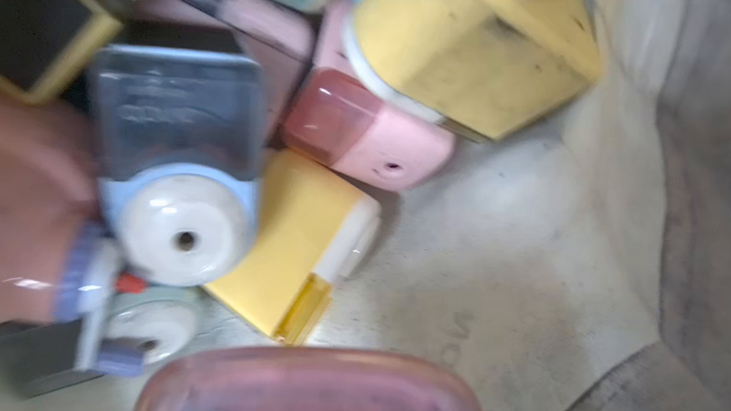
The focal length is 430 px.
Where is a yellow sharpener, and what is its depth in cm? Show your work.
Pixel: (316, 215)
Opposite edges: (246, 319), (337, 174)
Apparent size = √((337 − 246)² + (319 − 174)²) = 171 px
Actual size ≈ 7.7 cm
Distance = focal length × actual size ÷ apparent size = 430 × 7.7 ÷ 171 = 19.4 cm
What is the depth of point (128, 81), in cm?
13.7
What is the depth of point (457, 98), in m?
0.176
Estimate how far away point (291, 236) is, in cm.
20.0
